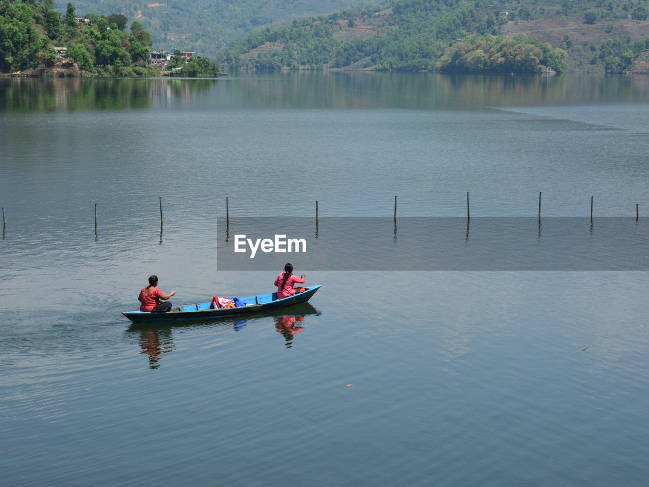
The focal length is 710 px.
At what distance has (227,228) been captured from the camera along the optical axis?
68589 millimetres

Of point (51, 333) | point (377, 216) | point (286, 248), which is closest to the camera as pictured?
point (51, 333)

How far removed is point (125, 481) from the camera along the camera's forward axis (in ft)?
95.2

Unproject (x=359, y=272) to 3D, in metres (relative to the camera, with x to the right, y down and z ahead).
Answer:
(2.89, 2.33, 58.21)

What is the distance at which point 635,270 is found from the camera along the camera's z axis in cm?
5955

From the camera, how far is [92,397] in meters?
35.6

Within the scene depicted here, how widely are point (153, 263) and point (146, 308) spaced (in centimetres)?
1336

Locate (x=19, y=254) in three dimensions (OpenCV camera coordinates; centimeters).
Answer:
(-2550, 95, 5960)

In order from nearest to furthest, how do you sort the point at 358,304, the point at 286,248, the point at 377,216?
the point at 358,304 → the point at 286,248 → the point at 377,216

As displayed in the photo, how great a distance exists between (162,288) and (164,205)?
28.4 metres

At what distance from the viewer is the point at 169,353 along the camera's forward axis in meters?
42.0

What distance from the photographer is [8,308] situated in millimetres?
47059

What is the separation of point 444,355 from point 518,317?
29.6 feet

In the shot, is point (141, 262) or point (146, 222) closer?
point (141, 262)

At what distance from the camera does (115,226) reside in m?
69.2

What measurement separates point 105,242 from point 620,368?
143 ft

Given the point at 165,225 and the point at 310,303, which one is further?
the point at 165,225

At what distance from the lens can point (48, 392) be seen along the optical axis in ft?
118

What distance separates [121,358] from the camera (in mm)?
40845

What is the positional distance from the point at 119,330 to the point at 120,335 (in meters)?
0.83

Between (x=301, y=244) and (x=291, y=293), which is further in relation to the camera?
(x=301, y=244)

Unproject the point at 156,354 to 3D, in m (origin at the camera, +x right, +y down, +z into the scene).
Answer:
(-9.81, 6.51, 41.72)

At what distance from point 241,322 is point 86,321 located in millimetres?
9781
